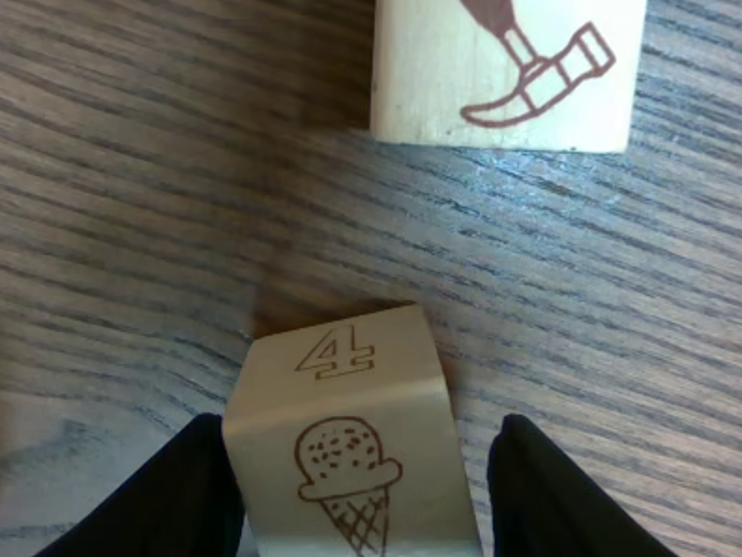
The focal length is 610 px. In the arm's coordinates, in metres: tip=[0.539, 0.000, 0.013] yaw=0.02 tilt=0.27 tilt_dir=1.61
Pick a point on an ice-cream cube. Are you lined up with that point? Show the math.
Ice-cream cube: pixel (345, 439)
Where the gripper would land: (340, 449)
Gap right in the image ~ 0.000 m
Gap up in the image ~ 0.010 m
Image right, in the arm's axes = (cos(yaw), sin(yaw)) = (cos(0.02), sin(0.02)) = (1.000, 0.020)
Image up, in the arm's axes = (-sin(yaw), cos(yaw)) = (-0.020, 1.000)
Move = gap right * image right + gap up * image up = 0.000 * (1.000, 0.020) + 0.010 * (-0.020, 1.000) = (0.000, 0.010) m
Goal = tip + move = (0.539, 0.000) + (0.000, 0.010) = (0.539, 0.010) m
Distance to move = sqrt(0.000**2 + 0.010**2) = 0.010 m
Lined up (within 0.02 m)? 0.010 < 0.02, so yes
